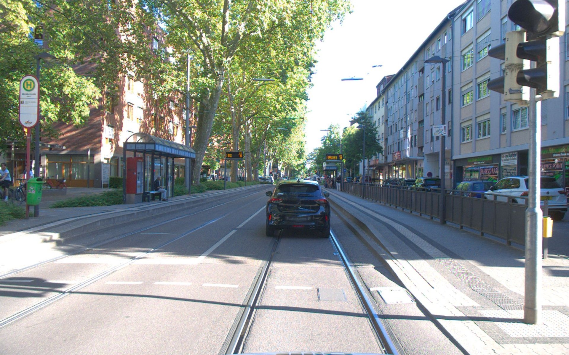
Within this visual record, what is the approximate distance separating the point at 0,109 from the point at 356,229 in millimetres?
21975

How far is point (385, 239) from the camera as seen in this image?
10334mm

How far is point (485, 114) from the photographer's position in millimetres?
34446

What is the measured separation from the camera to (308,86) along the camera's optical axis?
62943 mm

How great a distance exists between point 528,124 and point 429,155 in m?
23.9

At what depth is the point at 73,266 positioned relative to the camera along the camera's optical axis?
26.6 feet

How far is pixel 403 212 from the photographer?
17231 mm

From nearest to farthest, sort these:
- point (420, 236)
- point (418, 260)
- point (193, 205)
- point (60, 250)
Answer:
1. point (418, 260)
2. point (60, 250)
3. point (420, 236)
4. point (193, 205)

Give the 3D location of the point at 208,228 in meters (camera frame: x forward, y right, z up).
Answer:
(14.35, -2.43, -1.55)

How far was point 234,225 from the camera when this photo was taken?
15091 millimetres

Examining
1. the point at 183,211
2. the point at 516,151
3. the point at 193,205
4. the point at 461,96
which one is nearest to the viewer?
the point at 183,211

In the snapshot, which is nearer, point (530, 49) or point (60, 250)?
point (530, 49)

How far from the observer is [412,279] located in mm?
7079

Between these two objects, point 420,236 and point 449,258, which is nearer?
point 449,258

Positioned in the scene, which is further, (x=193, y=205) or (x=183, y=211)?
(x=193, y=205)

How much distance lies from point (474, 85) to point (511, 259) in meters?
31.2

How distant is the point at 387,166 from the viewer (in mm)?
75008

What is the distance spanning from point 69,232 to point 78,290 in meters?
5.07

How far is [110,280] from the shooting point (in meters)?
7.09

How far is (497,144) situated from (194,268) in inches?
1135

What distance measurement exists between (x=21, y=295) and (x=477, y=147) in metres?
34.7

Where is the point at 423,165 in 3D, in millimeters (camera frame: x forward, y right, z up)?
(52291, 14676, 985)

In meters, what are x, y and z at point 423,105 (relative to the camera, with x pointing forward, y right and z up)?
(52.21, 14.62, 7.22)
